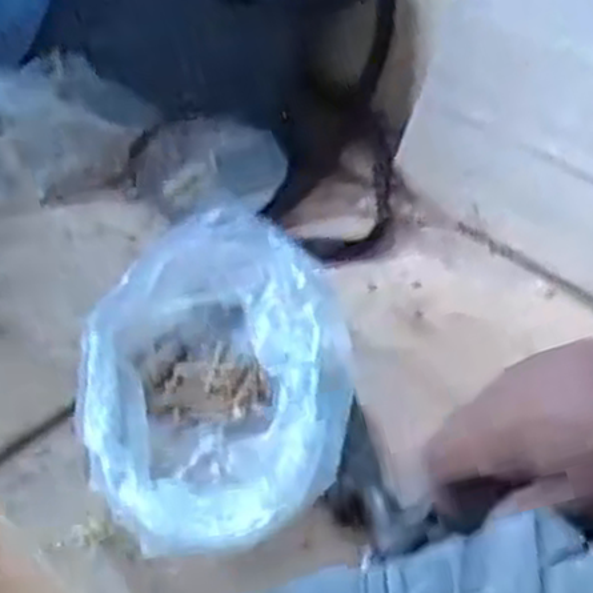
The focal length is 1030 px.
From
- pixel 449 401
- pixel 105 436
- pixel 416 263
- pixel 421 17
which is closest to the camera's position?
pixel 105 436

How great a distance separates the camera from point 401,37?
76.6 centimetres

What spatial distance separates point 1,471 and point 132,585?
0.300ft

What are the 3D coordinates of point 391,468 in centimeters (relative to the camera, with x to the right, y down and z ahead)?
(4.7, 8.6, 51.5)

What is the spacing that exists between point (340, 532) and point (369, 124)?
0.394 metres

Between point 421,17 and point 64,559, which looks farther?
point 421,17

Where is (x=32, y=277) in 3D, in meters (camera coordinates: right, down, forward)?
(-0.160, -0.012, 0.622)

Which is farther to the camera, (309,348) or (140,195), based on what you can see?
(140,195)

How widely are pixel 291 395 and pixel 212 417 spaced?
5.0cm

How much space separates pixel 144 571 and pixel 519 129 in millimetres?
354

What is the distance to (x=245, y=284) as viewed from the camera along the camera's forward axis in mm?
551

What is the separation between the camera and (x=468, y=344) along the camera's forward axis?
24.45 inches

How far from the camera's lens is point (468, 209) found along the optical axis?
68.0 centimetres

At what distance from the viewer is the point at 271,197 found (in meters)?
0.669

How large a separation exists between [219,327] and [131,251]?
0.120 meters

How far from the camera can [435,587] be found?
348 mm

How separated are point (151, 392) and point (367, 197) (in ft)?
0.777

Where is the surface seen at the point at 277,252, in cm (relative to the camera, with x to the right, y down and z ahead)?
(-1.0, -2.2, 53.6)

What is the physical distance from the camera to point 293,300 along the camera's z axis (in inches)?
20.48

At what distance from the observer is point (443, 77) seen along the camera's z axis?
2.235ft

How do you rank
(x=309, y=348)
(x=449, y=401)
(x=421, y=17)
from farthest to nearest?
(x=421, y=17) → (x=449, y=401) → (x=309, y=348)

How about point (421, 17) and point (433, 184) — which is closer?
point (433, 184)

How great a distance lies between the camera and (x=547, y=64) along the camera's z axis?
636 mm
